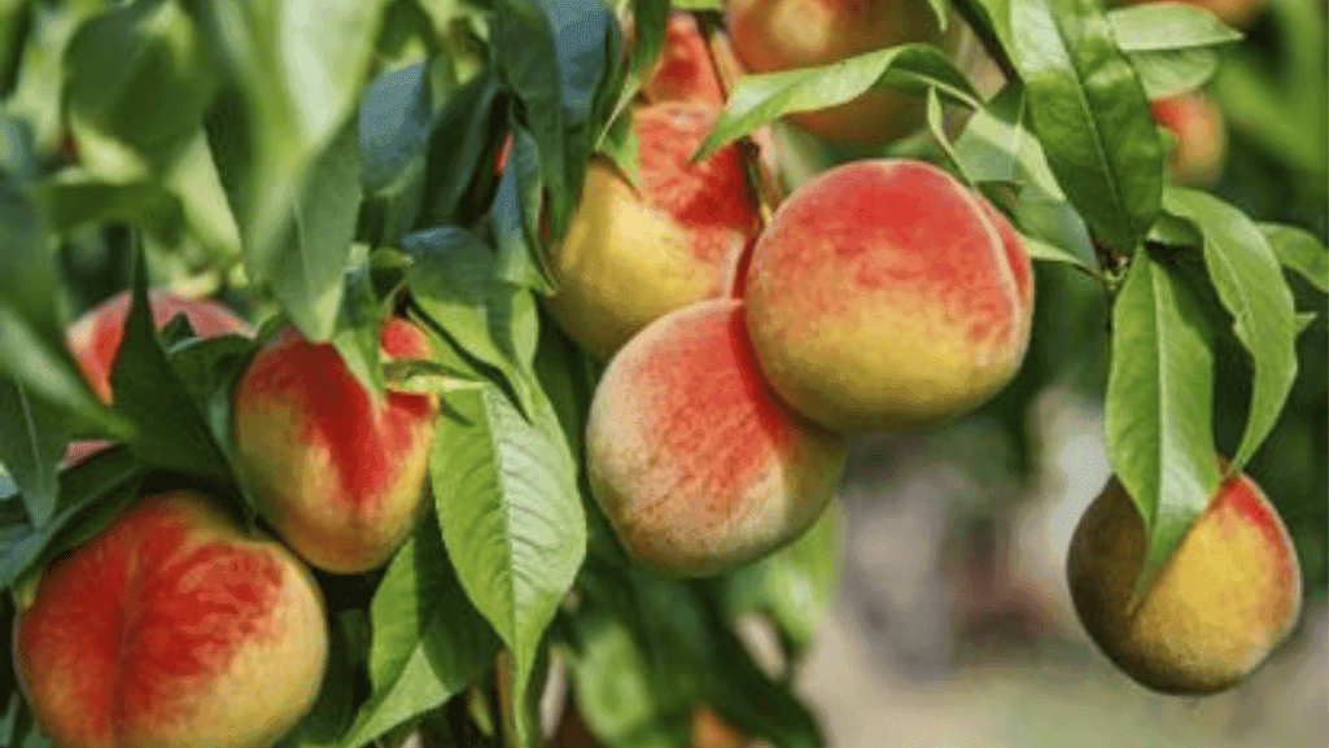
Tell me if the green leaf seen at (x=1162, y=405) is beyond 1300 mm from the camera.
1. Yes 2. No
Answer: 2. No
What distance separates point (x=1205, y=233) from the camera?
1. 568 mm 2. 1666 mm 3. 973 mm
Answer: 3. 973 mm
Find the depth of the red and yellow peach seen at (x=703, y=447).
1. 981 mm 2. 1397 mm 3. 689 mm 4. 1988 mm
Answer: 1. 981 mm
How far do you reckon the peach seen at (x=888, y=298) is from the green leaf seen at (x=1162, y=405)?
1. 72 mm 2. 132 mm
Answer: 1. 72 mm
What is the direct line distance between point (x=1205, y=233) and the red and yellow peach seen at (x=703, y=447)?
1. 137 mm 2. 240 mm
Answer: 1. 137 mm
what is distance of the peach seen at (x=888, y=298) to the camera
1. 960 mm 2. 1574 mm
Answer: 1. 960 mm
Depth estimate for point (x=621, y=125), please.
1. 7516 mm 2. 3851 mm 3. 1974 mm 4. 1011 mm
Answer: 4. 1011 mm
please estimate depth for point (x=534, y=586)
1. 607 mm 2. 391 mm 3. 1461 mm 4. 942 mm
Answer: 4. 942 mm
